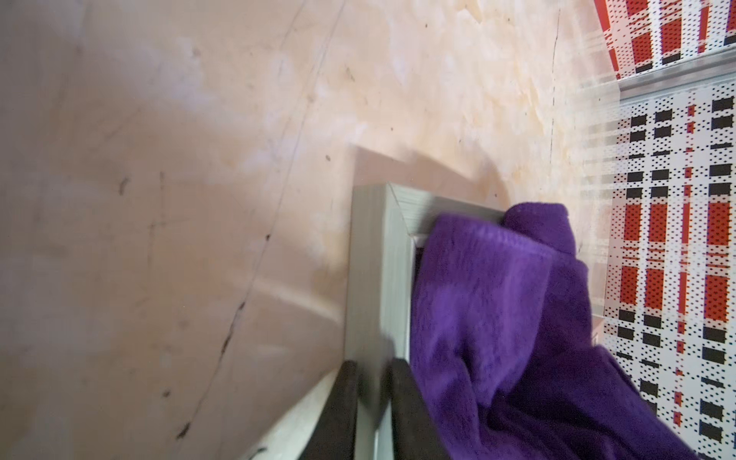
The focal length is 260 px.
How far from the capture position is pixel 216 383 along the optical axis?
2.94 inches

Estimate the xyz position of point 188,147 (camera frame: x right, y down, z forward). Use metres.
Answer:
(-0.048, -0.020, 0.068)

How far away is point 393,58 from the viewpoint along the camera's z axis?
0.112m

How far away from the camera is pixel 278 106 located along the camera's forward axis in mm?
82

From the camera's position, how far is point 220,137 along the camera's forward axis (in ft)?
0.236

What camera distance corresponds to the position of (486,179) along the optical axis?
16.9cm

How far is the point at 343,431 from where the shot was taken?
63mm

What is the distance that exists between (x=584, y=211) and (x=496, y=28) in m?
0.299

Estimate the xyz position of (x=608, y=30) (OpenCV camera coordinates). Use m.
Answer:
(0.415, -0.323, 0.447)

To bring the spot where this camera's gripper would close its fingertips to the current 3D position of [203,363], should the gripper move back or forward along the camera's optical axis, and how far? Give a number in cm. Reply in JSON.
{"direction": "back", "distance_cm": 2.3}

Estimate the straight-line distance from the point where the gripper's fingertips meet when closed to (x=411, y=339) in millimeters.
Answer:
23

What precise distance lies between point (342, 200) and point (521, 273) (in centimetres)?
9.8

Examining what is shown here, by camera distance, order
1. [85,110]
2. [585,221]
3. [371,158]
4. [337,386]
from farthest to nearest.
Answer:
[585,221] → [371,158] → [337,386] → [85,110]

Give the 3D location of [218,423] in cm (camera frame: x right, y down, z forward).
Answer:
(-4.5, 5.4, 7.5)

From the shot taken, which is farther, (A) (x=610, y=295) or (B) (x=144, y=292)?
(A) (x=610, y=295)

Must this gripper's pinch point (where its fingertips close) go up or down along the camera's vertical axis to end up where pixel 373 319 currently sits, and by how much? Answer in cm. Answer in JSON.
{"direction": "up", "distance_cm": 1.8}

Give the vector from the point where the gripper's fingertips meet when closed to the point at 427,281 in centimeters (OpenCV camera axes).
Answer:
(2.4, -2.9, 1.4)

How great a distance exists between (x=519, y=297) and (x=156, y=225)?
14.9 cm

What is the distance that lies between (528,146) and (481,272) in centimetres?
15.2

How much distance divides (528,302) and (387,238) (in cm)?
9.0

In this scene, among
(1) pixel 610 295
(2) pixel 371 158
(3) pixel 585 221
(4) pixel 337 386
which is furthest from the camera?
(1) pixel 610 295

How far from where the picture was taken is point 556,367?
131mm

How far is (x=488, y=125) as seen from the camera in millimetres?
169

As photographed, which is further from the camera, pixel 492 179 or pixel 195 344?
pixel 492 179

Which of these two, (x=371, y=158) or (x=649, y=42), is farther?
(x=649, y=42)

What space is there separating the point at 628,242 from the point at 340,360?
68.8cm

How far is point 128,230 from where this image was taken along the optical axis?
6.1cm
